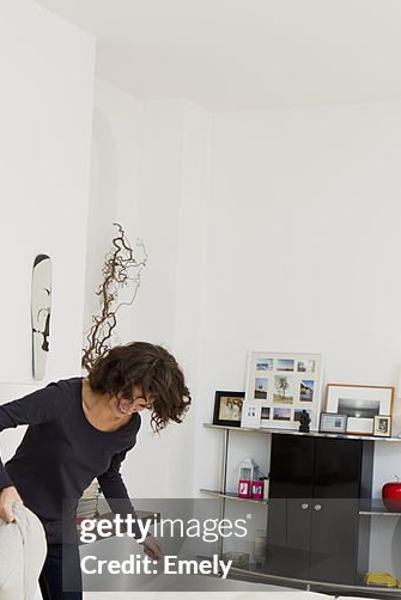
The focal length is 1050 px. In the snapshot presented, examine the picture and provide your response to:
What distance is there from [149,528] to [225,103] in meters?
3.94

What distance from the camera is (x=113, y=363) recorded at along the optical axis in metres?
3.02

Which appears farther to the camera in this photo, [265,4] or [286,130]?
[286,130]

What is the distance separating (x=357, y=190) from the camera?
22.2 ft

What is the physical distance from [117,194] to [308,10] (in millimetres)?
2048

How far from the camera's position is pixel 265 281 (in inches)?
275

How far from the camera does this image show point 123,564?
4.13m

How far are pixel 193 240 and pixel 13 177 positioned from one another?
2.18m

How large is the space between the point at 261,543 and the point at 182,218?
214 centimetres

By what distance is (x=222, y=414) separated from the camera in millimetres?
6926

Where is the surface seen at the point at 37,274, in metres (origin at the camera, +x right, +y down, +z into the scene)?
(-0.81, -0.13, 5.21)

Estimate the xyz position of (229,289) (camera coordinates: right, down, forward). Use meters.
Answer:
(0.19, -0.07, 7.07)

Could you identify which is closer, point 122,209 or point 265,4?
point 265,4

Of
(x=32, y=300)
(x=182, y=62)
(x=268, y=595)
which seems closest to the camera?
(x=268, y=595)

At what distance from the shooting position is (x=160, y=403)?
2.99 meters

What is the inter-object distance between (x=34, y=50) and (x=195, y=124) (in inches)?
77.9

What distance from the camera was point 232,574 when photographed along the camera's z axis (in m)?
6.45

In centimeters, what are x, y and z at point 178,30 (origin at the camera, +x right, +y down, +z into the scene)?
(-11, -141, 555)

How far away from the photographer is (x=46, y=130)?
5.29 meters

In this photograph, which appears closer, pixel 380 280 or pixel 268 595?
pixel 268 595

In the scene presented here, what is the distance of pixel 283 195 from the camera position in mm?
6959

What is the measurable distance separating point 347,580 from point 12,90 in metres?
3.44

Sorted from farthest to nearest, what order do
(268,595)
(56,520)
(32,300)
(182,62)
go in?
(182,62) > (32,300) > (268,595) > (56,520)
